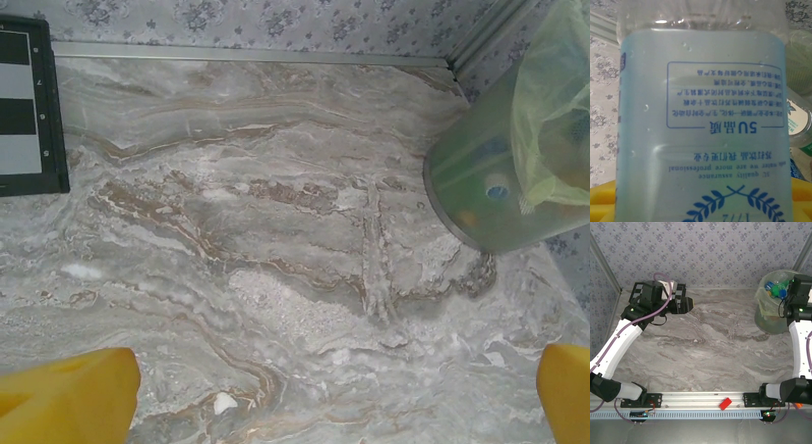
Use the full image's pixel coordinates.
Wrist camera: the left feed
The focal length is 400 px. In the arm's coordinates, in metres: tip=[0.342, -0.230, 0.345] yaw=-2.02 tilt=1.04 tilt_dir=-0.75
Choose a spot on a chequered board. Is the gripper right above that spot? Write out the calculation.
Chequered board: at (20, 106)
Going straight down, the gripper lands at: (174, 425)
Error right in the picture ≈ -0.188 m
Error up in the picture ≈ 0.255 m
Picture right, in the arm's axes = (cos(yaw), sin(yaw)) = (cos(-2.02), sin(-2.02)) = (-0.434, -0.901)
Picture up, in the arm's axes = (-sin(yaw), cos(yaw)) = (0.901, -0.434)
Move = error right × picture right + error up × picture up = -0.188 × (-0.434, -0.901) + 0.255 × (0.901, -0.434) = (0.311, 0.059) m
Goal = tip + move = (0.342, -0.230) + (0.311, 0.059) = (0.653, -0.171) m
Distance to move = √(0.311² + 0.059²) = 0.317 m
Lined up (within 0.02 m)? 0.317 ≥ 0.02, so no
